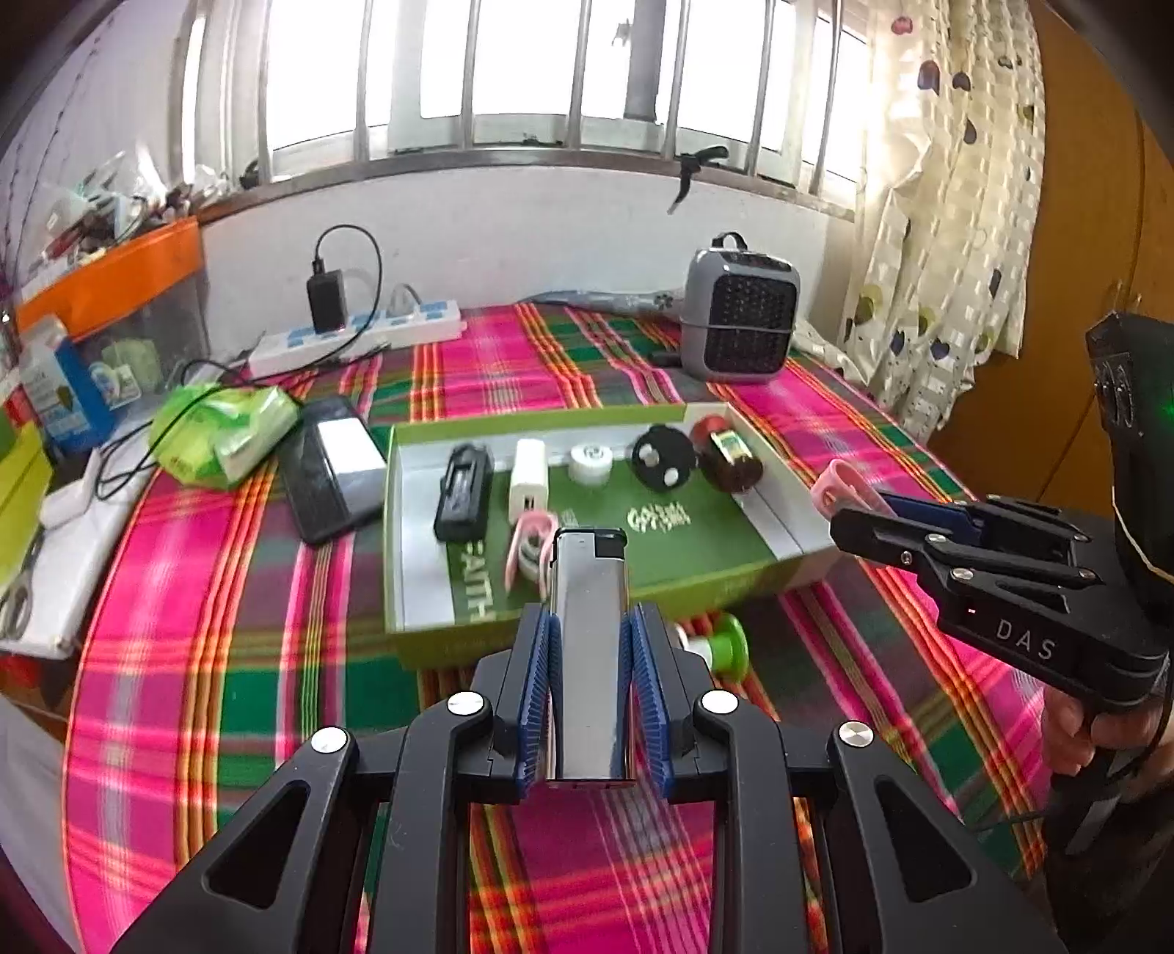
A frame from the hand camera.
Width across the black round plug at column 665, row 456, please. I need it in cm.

4.2cm

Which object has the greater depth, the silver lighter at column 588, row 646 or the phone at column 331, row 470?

the phone

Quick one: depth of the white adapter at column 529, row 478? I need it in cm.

23.7cm

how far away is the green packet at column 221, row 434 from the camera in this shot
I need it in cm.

24.4cm

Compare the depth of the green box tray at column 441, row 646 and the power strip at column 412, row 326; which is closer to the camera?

the green box tray

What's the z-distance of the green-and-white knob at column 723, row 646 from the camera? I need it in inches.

7.3in

